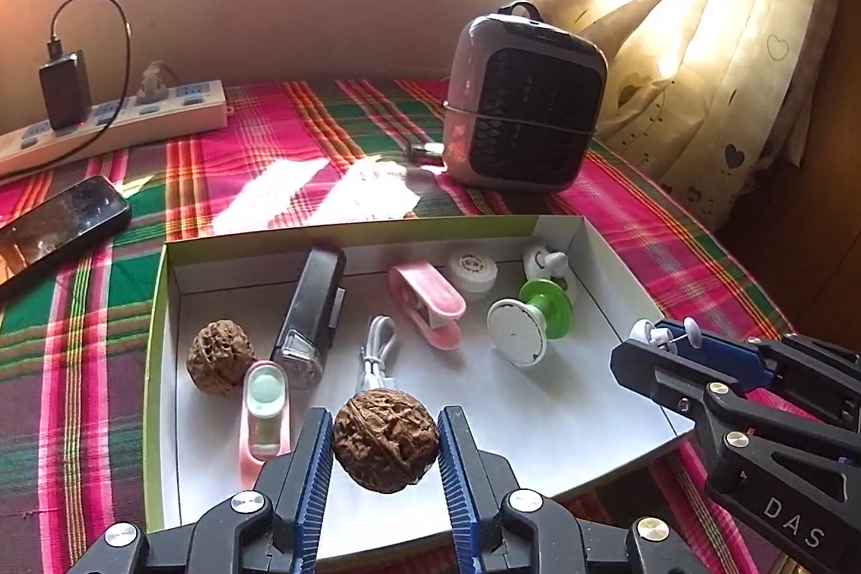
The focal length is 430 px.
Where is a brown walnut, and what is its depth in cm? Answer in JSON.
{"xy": [386, 440], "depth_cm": 10.3}
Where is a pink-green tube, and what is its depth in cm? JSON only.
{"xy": [265, 417], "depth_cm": 14.2}
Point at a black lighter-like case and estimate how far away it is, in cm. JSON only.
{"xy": [310, 314], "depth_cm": 17.0}
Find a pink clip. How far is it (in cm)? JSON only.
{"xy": [428, 300], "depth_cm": 18.7}
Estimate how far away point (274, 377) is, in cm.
15.3
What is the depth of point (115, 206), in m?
0.229
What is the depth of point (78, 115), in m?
0.279
